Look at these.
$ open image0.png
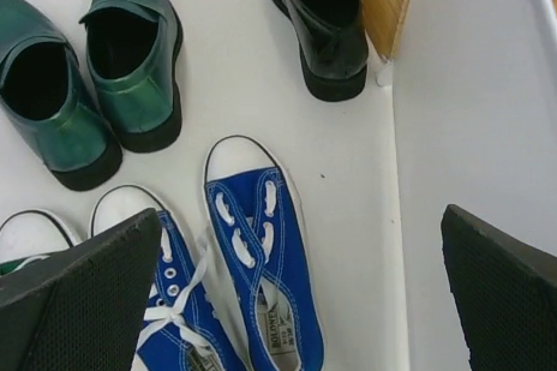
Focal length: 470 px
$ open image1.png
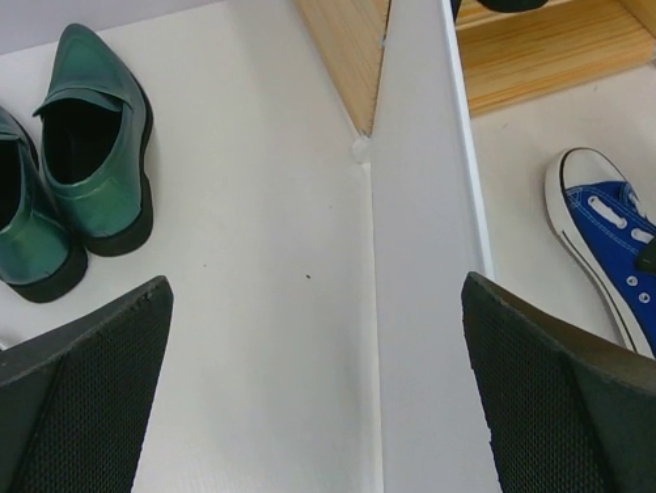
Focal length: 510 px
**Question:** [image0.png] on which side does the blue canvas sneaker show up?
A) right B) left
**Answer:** B

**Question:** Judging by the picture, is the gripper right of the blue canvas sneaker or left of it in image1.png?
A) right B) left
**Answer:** B

